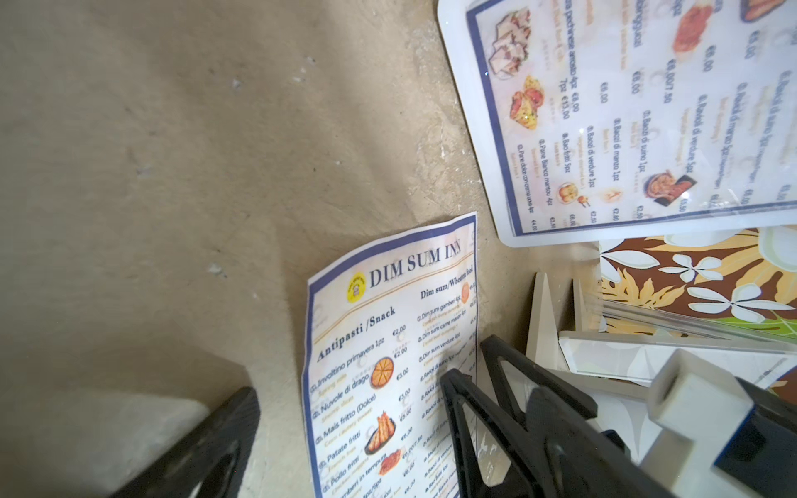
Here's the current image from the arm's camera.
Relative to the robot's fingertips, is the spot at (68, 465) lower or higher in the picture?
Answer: lower
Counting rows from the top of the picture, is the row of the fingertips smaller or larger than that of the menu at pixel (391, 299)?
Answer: larger
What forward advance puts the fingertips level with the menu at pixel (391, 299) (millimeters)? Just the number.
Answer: 54
